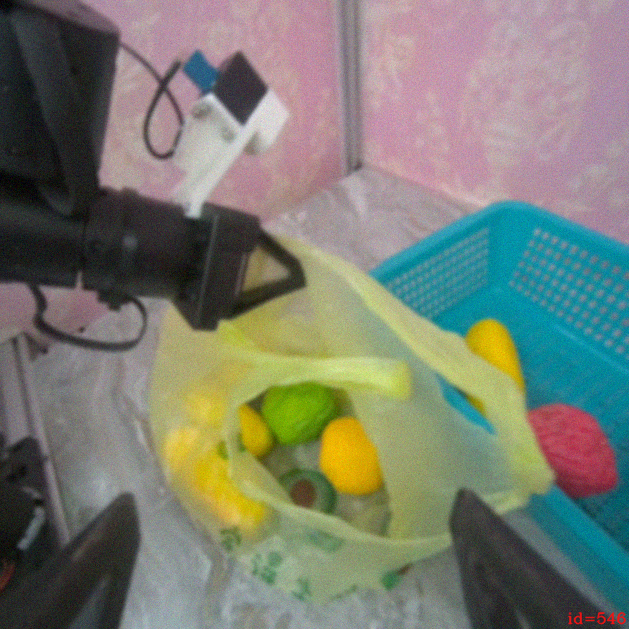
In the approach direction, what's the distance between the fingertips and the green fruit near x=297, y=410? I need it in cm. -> ~20.7 centimeters
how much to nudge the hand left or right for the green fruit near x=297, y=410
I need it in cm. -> 1.0 centimeters to the right
